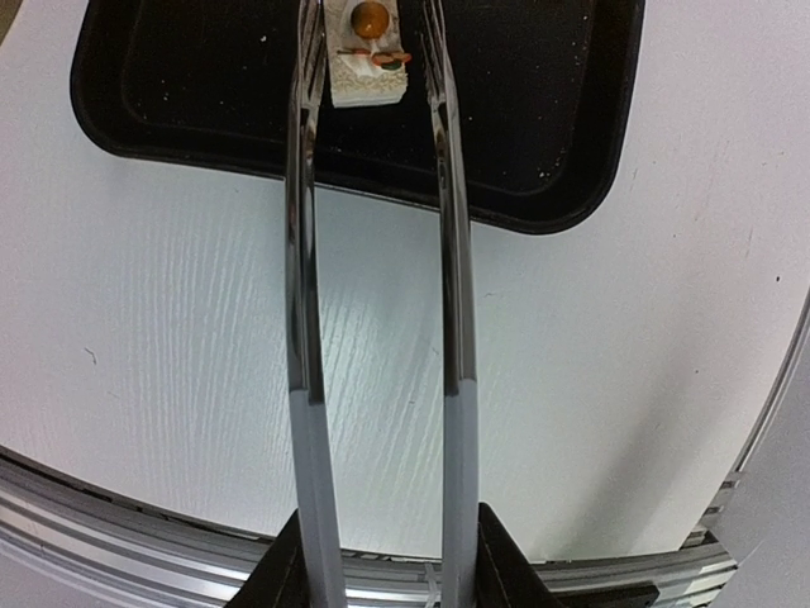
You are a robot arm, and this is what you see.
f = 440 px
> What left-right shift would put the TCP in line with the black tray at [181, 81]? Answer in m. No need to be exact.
Centering the tool tip on the black tray at [181, 81] calls for a sideways translation of 0.09 m left.
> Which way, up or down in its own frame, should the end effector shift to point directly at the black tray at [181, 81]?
For pointing at the black tray at [181, 81], the required vertical shift in the gripper's frame is up.
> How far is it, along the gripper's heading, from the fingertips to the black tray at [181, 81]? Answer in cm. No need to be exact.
The approach-axis offset between the TCP and the black tray at [181, 81] is 13 cm.
